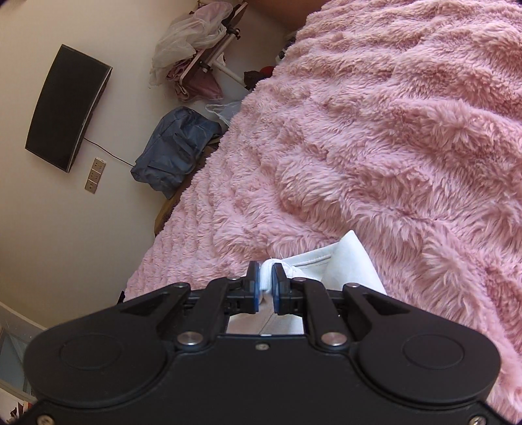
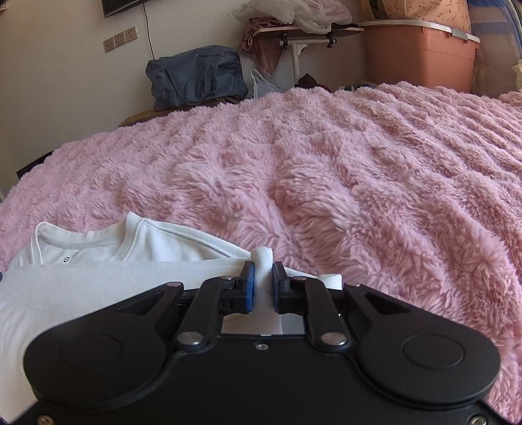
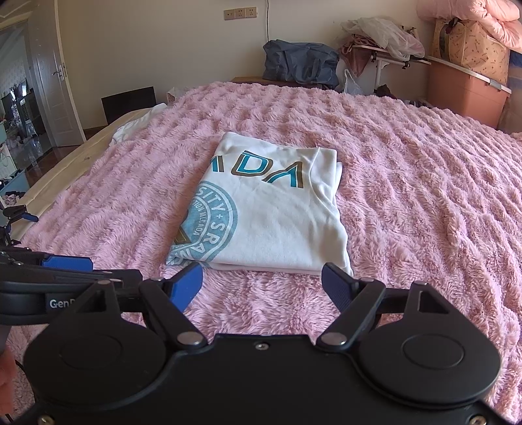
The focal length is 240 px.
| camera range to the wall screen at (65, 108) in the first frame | 100.6 cm. |
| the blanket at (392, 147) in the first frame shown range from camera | 18.4 cm. |
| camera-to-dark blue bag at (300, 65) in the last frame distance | 142.7 cm. |
